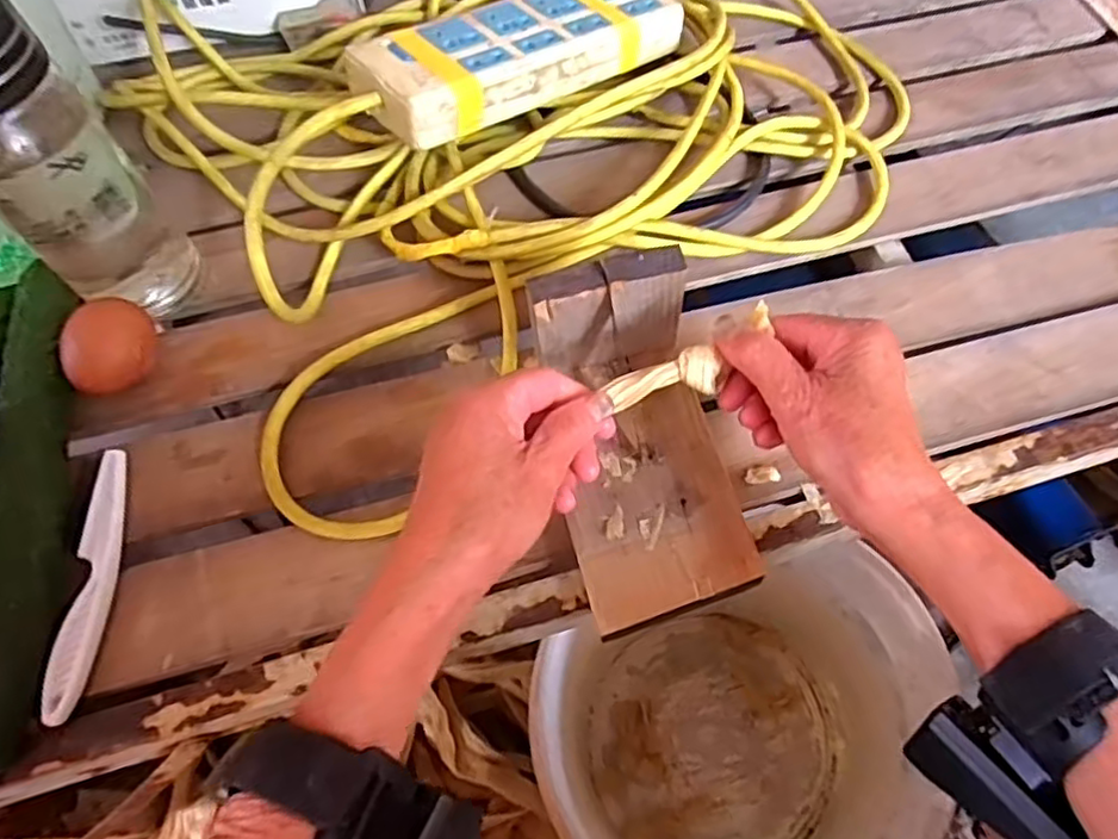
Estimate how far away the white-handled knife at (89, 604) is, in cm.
36.5
